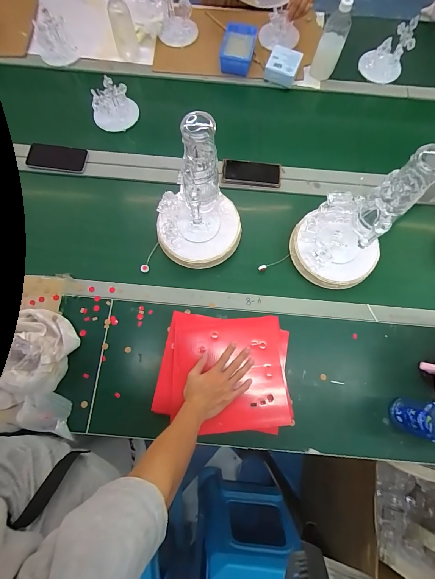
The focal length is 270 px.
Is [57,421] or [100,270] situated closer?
[57,421]

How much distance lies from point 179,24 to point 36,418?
3.889 ft

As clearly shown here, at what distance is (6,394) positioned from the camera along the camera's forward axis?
22.57 inches

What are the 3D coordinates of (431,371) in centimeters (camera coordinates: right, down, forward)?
(47.3, 18.1, 60.3)

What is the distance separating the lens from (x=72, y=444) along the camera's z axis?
573 mm

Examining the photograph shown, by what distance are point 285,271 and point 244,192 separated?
0.25m

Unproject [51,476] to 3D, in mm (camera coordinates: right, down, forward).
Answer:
(-273, 308, 448)

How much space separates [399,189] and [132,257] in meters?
0.57

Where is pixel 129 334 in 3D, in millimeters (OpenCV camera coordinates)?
(-204, 105, 634)

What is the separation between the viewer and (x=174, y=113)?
0.83m

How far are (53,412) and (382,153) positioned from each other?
109.2 cm

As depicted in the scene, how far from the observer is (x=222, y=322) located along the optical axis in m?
0.63

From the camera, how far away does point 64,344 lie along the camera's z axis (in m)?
0.60

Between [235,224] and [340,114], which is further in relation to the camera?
[340,114]

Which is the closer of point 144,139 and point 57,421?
point 57,421

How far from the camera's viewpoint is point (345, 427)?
591mm

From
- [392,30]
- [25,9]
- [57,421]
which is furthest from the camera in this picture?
[25,9]

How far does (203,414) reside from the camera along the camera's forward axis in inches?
21.29

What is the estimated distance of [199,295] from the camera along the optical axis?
66.5 centimetres

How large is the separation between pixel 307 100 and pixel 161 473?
992 mm

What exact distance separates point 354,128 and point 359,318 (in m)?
0.57

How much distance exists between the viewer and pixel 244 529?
992 millimetres

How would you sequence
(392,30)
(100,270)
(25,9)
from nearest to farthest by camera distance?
(100,270)
(392,30)
(25,9)
